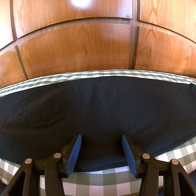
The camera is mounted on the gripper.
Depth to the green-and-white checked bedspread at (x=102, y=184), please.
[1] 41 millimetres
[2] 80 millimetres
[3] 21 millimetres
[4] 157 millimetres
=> 2
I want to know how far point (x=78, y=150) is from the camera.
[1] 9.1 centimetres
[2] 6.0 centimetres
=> 1
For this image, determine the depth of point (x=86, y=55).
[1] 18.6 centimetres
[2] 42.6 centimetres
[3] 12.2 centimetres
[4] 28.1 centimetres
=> 4
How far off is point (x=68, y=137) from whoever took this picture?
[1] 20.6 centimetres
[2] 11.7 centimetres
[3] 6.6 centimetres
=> 2
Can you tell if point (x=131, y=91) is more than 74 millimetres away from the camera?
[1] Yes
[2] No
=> 1
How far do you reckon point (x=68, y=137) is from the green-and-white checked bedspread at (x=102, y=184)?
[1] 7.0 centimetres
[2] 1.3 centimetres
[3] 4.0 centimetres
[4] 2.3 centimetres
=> 1
